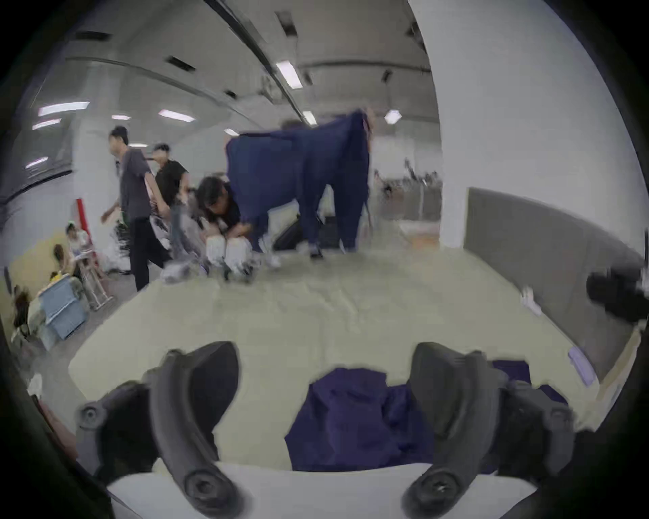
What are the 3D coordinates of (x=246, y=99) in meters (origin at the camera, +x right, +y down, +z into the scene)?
(-2.083, -4.261, 3.647)

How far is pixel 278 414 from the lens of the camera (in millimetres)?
303

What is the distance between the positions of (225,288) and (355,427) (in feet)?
2.45

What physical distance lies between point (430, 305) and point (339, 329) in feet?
1.06

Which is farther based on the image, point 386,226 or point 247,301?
point 386,226

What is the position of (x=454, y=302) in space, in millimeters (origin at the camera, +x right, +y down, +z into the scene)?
(459, 151, 573)

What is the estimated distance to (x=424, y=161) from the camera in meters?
7.72

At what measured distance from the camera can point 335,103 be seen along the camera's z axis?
21.639ft

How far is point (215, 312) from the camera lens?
0.62 m

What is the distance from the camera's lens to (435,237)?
2652 mm

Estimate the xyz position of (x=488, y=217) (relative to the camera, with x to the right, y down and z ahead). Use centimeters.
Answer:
(84.8, -22.4, 74.5)

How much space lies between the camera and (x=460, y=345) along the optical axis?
15.97 inches

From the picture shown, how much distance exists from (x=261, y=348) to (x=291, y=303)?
0.703 ft

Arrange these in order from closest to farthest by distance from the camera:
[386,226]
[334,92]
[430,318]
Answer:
1. [430,318]
2. [386,226]
3. [334,92]

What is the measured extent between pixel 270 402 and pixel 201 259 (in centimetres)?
94.3

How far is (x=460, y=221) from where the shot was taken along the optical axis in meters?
1.14

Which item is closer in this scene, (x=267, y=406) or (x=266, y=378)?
(x=267, y=406)

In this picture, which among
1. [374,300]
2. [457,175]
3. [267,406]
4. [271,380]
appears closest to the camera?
[267,406]

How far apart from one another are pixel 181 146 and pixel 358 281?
11174 millimetres

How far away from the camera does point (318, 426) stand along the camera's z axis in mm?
271

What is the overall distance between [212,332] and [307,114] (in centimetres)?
820.6

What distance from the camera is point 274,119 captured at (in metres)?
6.88

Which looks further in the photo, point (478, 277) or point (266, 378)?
point (478, 277)
